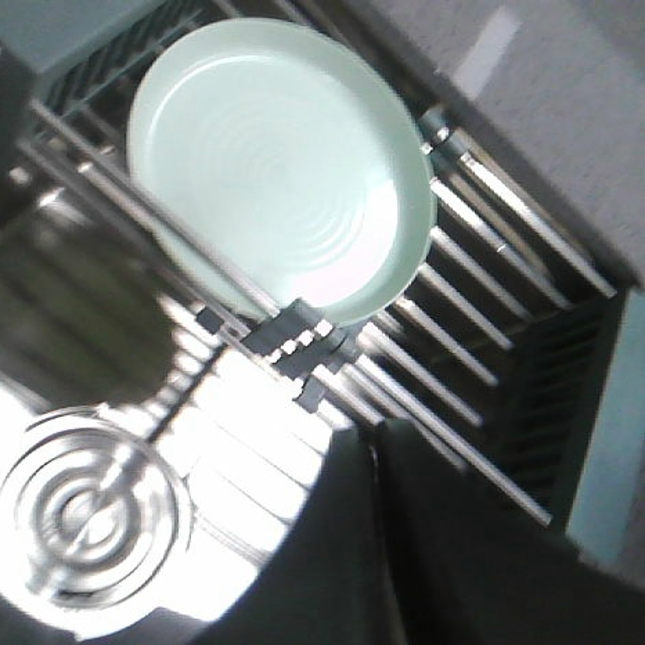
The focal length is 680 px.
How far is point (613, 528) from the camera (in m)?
0.36
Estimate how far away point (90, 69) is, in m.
0.33
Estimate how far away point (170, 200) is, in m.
0.35
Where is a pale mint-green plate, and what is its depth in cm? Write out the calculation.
Location: (277, 165)
Edge pixels: (170, 47), (413, 276)
Span in pixels = √((413 − 170)² + (276 − 47)²) = 334 px
Real span ≈ 18.4 cm
Depth = focal length × real span ÷ span in pixels = 680 × 18.4 ÷ 334 = 37.5 cm
